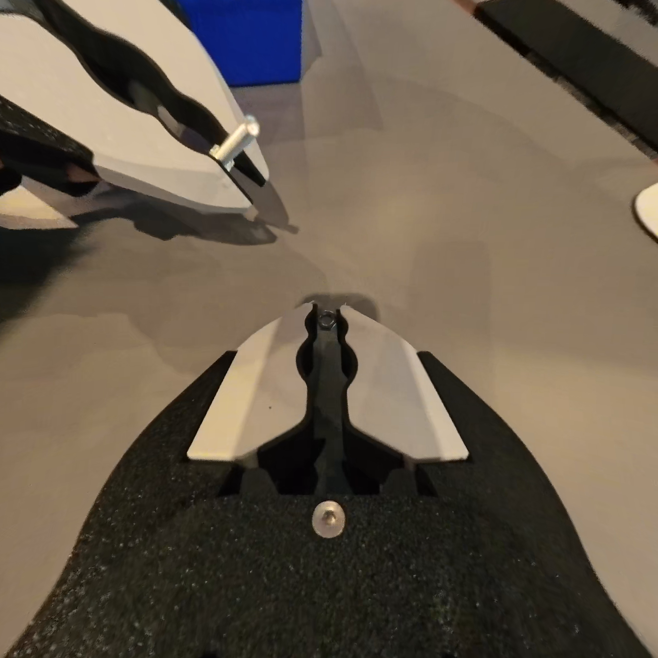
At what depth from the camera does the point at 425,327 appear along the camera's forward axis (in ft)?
0.545

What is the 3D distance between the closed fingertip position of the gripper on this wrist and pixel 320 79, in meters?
0.241

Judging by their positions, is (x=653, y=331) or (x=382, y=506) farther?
(x=653, y=331)

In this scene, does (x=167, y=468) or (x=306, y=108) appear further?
(x=306, y=108)

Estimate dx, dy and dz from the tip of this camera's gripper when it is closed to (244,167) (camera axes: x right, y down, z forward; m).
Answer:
(-0.039, -0.064, -0.016)

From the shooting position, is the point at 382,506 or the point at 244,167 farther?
the point at 244,167

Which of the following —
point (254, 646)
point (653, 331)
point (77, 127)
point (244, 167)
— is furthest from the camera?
point (653, 331)

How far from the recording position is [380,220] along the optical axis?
0.638 ft

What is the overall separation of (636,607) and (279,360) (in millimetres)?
189

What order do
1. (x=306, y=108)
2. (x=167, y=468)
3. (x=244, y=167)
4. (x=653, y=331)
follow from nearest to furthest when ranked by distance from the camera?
(x=167, y=468)
(x=244, y=167)
(x=653, y=331)
(x=306, y=108)

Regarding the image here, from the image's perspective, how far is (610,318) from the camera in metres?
0.172

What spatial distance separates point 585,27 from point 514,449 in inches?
18.96

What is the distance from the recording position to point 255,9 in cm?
19.5

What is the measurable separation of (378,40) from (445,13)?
0.096 meters

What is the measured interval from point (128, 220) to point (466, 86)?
30.8 centimetres

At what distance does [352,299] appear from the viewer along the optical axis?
0.562 ft

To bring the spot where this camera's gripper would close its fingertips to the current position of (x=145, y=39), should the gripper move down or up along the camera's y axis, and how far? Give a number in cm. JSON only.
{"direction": "up", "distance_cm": 9.4}

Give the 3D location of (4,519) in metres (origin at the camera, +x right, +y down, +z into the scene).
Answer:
(-0.146, 0.086, 0.124)

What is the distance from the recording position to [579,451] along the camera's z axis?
0.143 meters

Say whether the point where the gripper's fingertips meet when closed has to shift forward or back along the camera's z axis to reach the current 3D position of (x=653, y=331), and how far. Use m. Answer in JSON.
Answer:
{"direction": "forward", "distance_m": 0.027}

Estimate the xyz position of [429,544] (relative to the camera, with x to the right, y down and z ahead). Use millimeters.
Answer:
(17, 35, 45)

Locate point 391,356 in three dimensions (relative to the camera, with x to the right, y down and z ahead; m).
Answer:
(0.021, 0.009, 0.092)

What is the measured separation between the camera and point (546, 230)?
19.6 centimetres

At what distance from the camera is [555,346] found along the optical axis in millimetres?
164

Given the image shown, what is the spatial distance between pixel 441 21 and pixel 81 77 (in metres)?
0.375

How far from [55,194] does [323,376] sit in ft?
0.741

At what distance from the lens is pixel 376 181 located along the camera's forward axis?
207mm
